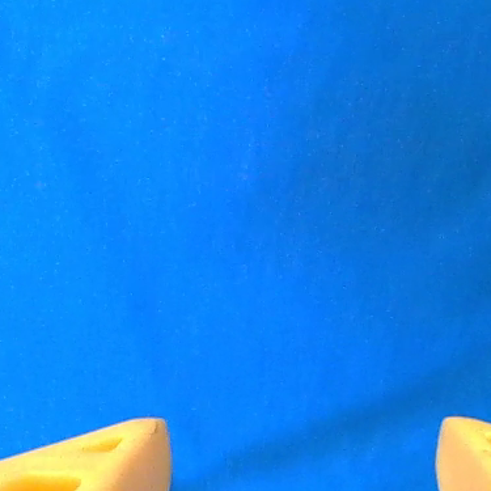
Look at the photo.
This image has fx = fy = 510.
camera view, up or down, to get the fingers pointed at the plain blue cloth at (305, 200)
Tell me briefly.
Needs to go up.
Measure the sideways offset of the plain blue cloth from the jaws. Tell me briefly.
Roughly 0.001 m right.
